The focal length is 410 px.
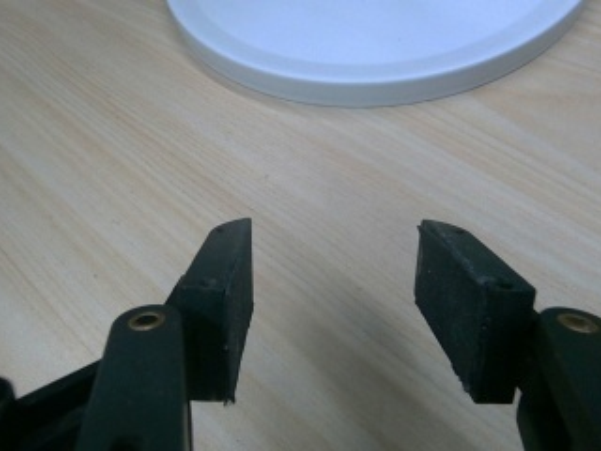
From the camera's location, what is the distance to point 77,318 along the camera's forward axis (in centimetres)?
13.7

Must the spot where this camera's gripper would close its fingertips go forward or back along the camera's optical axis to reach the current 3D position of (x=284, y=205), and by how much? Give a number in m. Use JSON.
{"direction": "forward", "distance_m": 0.035}

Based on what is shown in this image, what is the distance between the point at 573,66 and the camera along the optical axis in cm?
16.0

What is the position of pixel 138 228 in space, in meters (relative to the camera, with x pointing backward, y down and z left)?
(-0.150, 0.001, 0.060)

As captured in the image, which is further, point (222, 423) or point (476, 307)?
point (222, 423)

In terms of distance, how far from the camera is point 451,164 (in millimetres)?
147

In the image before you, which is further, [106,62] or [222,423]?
[106,62]

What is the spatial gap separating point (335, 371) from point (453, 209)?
6.7 cm

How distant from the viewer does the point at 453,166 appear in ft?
0.481

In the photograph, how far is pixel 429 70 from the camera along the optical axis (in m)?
0.152

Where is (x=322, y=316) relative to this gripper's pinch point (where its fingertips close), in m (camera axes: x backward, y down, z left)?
(-0.015, 0.022, 0.002)

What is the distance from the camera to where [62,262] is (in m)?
0.147

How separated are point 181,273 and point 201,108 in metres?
0.075

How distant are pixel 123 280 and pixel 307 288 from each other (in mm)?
64

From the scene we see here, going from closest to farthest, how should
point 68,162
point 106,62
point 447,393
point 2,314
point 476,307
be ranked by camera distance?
point 476,307
point 447,393
point 2,314
point 68,162
point 106,62

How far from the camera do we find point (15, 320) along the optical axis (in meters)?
0.139

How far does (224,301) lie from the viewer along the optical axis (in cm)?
6.9

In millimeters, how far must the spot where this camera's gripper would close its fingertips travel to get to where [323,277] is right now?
24

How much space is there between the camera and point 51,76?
0.640ft

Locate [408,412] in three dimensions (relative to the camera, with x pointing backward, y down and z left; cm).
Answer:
(-11.3, 5.2, -3.0)

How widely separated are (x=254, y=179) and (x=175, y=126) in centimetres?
4.6

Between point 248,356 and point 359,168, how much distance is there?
0.250ft

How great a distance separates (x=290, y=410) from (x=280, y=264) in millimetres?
45

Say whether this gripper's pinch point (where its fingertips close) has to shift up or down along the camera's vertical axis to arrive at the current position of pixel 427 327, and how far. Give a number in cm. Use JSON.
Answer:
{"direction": "down", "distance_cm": 2.4}

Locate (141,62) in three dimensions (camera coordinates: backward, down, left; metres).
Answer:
(-0.192, -0.077, 0.075)

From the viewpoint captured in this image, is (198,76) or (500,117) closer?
(500,117)

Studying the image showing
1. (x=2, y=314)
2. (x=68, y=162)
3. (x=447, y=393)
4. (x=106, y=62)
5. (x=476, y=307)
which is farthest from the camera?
(x=106, y=62)
